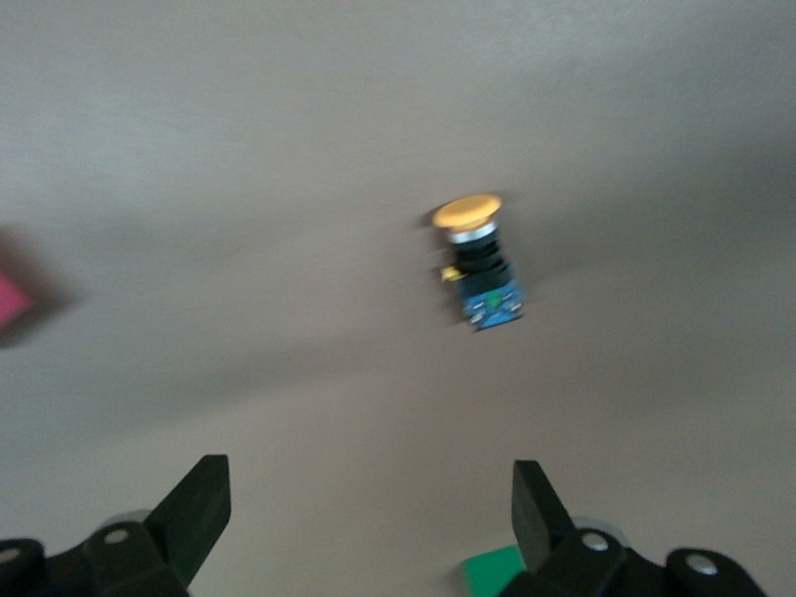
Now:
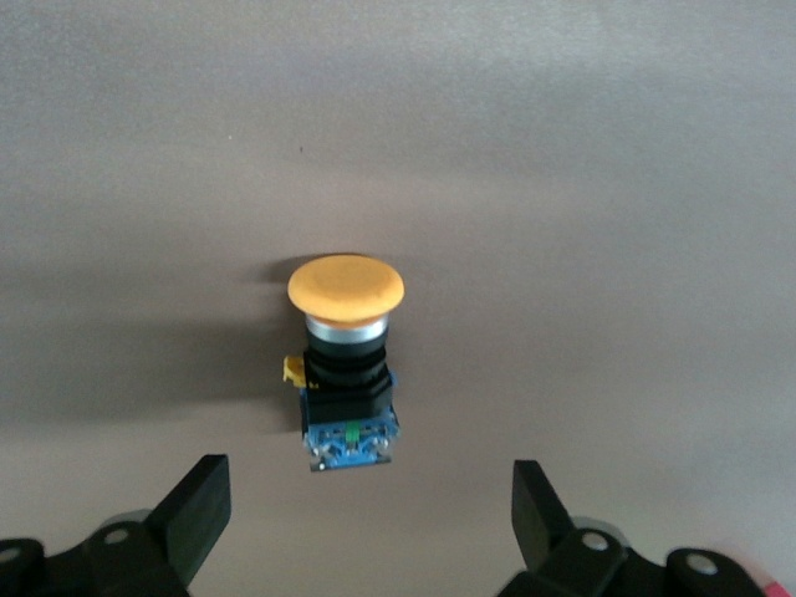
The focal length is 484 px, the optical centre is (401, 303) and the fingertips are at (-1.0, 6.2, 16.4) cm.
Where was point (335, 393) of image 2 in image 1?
[474, 275]
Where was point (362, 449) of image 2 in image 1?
[503, 311]
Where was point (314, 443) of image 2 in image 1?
[471, 312]
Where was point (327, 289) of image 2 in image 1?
[455, 211]
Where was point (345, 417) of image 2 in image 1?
[484, 290]
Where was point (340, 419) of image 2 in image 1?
[481, 292]
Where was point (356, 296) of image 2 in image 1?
[471, 210]
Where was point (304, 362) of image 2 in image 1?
[453, 264]
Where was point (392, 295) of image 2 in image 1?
[492, 205]
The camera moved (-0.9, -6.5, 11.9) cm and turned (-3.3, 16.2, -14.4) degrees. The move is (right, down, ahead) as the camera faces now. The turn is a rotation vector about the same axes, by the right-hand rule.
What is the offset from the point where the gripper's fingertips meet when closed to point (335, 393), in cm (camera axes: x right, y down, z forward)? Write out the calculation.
In image 1: (474, 275)
Lens distortion: small
Corrected for the turn = (474, 275) rotated by (3.3, -16.2, 14.4) degrees = (346, 249)
Disparity in y = 249 − 393 = -144 px
Pixels from centre = 249 − 303 = -54 px
Depth = (focal length × move down − pixels from centre × move ahead) / disparity = (484 × (-6.5) − (-54) × 11.9) / (-144) = (-3146 − (-642.6)) / (-144) = -2503.4 / (-144) = 17.4 cm
Right of the camera = (x − centre x) × depth / focal length = (335 − 401) × 17.4 / 484 = -2.4 cm
Down from the camera = (y − centre y) × depth / focal length = (393 − 303) × 17.4 / 484 = 3.2 cm
Offset = (right, down, depth) − fingertips = (-2.4, 3.2, 17.4) − (-1.0, 6.2, 16.4) = (-1.4, -3.0, 1.0) cm
Between the fingers? no
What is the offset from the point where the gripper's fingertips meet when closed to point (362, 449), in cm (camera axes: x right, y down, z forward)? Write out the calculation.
In image 1: (503, 311)
Lens distortion: small
Corrected for the turn = (503, 311) rotated by (3.3, -16.2, 14.4) degrees = (364, 291)
Disparity in y = 291 − 449 = -158 px
Pixels from centre = 291 − 303 = -12 px
Depth = (focal length × move down − pixels from centre × move ahead) / disparity = (484 × (-6.5) − (-12) × 11.9) / (-158) = (-3146 − (-142.8)) / (-158) = -3003.2 / (-158) = 19.0 cm
Right of the camera = (x − centre x) × depth / focal length = (362 − 401) × 19.0 / 484 = -1.5 cm
Down from the camera = (y − centre y) × depth / focal length = (449 − 303) × 19.0 / 484 = 5.7 cm
Offset = (right, down, depth) − fingertips = (-1.5, 5.7, 19.0) − (-1.0, 6.2, 16.4) = (-0.5, -0.5, 2.6) cm
Between the fingers? no
